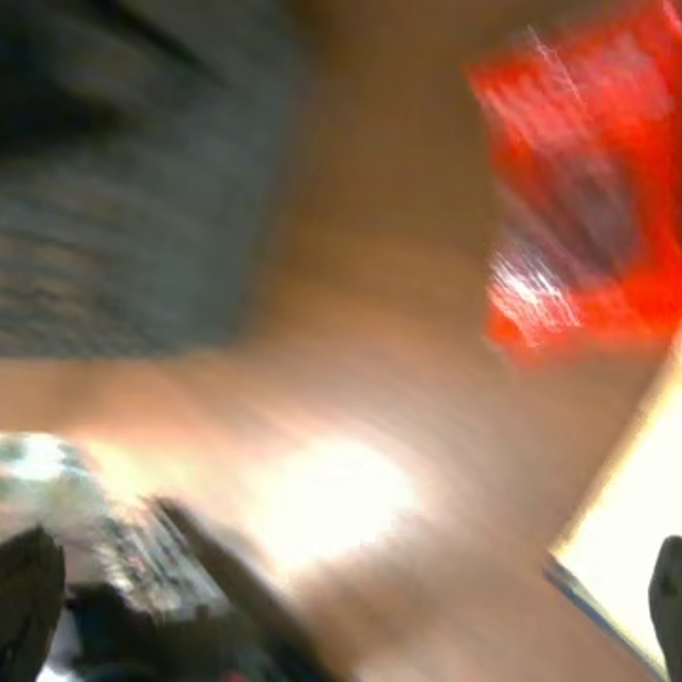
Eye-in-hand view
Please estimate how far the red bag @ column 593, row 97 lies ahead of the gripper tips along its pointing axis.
10.9 in in the pointing direction.
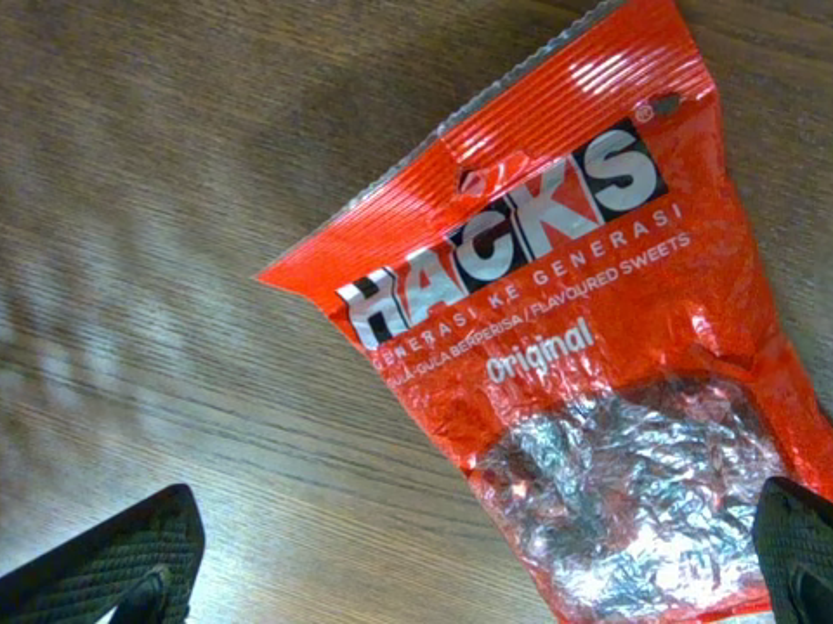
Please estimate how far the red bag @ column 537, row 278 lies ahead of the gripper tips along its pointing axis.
2.1 in in the pointing direction.
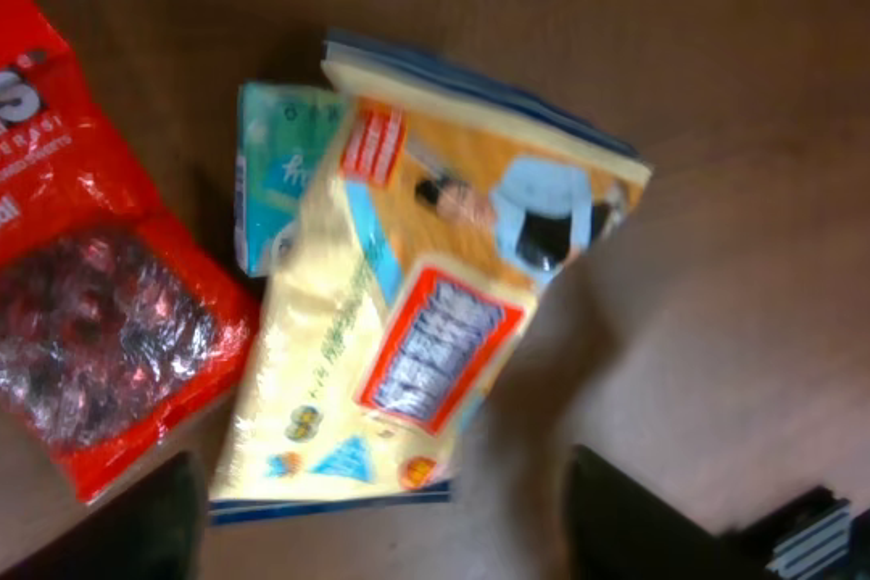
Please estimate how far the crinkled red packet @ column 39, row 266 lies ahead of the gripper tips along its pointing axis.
3.8 in in the pointing direction.
